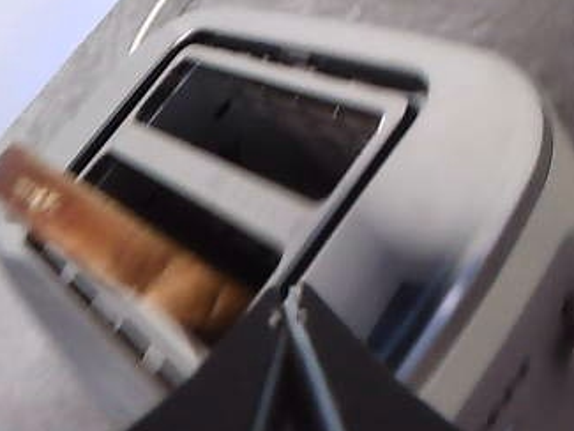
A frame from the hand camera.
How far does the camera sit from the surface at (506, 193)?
20.6cm
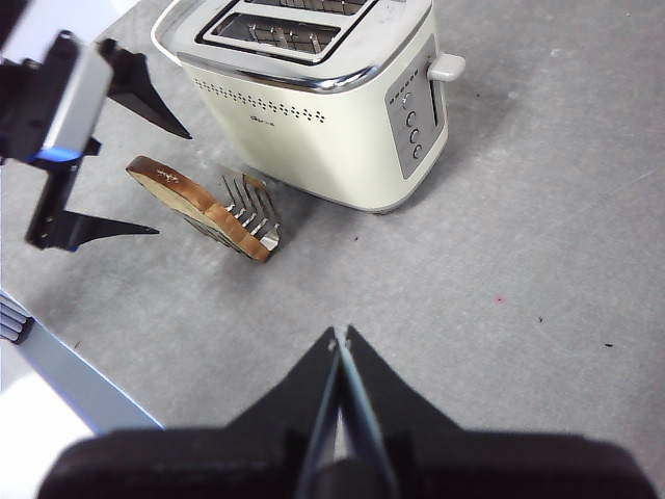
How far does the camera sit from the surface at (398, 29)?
37.2cm
